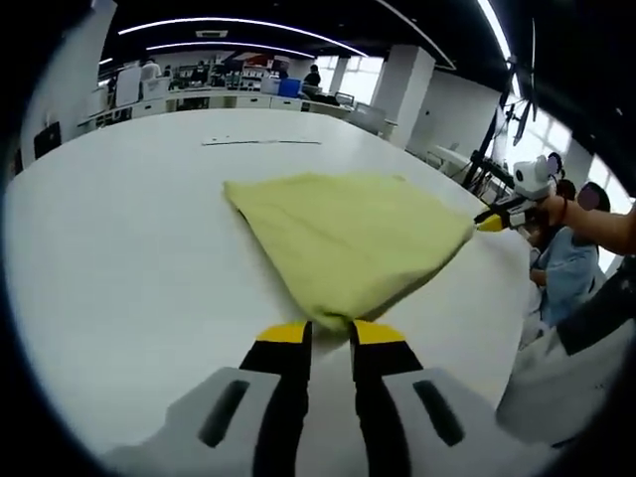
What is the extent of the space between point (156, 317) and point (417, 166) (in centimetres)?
71.3

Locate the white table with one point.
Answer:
[129,258]

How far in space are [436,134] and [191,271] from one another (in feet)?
18.391

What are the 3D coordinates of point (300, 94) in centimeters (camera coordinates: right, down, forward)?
(-34.5, -176.1, 225.1)

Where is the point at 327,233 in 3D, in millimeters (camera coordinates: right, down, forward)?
(0, 0, 210)

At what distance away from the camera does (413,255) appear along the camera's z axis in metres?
0.218

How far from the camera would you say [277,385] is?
0.180 feet

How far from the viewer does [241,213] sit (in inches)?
8.09

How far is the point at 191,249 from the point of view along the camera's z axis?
0.155 metres

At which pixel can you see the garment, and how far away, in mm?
(343, 238), 211 mm

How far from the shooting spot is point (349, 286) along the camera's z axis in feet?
0.507

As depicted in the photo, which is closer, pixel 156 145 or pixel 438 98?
pixel 156 145

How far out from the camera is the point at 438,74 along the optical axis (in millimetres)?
3685

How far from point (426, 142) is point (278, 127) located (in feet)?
17.139

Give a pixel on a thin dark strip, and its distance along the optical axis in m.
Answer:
(260, 142), 0.415 m

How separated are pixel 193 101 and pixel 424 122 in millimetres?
5623

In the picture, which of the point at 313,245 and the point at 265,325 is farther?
the point at 313,245

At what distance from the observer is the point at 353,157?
1.552 ft

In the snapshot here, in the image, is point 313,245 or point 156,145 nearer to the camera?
point 313,245

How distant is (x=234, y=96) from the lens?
5.886ft
